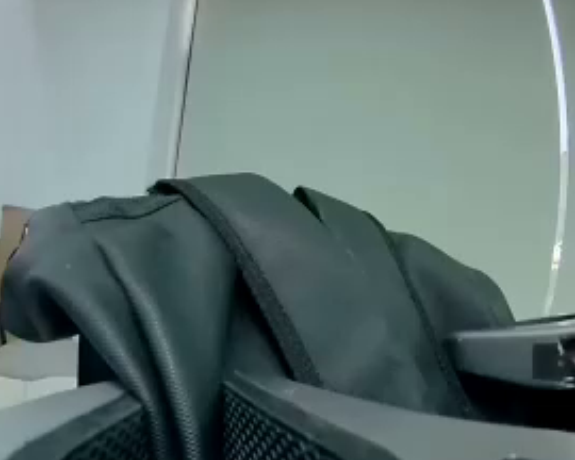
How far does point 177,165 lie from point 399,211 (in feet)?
3.30

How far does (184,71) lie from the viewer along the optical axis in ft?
4.58

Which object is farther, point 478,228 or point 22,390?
point 478,228

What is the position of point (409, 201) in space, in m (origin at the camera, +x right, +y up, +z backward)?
(0.508, 0.115, -1.353)

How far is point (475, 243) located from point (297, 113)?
92.9 cm

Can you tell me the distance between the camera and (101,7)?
4.091ft

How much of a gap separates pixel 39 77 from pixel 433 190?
205.3 cm

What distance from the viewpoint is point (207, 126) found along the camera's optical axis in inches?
55.67

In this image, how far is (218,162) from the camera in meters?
1.42

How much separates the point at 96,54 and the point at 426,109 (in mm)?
1553

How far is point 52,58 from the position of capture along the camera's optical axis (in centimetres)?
128.9

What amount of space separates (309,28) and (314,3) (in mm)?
141

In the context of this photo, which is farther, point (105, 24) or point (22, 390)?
point (105, 24)

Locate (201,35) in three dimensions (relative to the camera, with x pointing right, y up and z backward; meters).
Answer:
(-0.383, 0.974, -1.397)

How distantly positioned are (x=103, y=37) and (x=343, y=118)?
1228mm

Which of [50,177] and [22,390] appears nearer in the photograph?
[22,390]

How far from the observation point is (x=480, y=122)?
130.9 centimetres

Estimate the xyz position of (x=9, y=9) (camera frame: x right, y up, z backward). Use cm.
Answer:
(-173.0, 150.1, -131.5)

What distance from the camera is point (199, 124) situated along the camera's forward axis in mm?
1419

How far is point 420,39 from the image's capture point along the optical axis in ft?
4.31

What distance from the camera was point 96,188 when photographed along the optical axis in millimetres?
1283
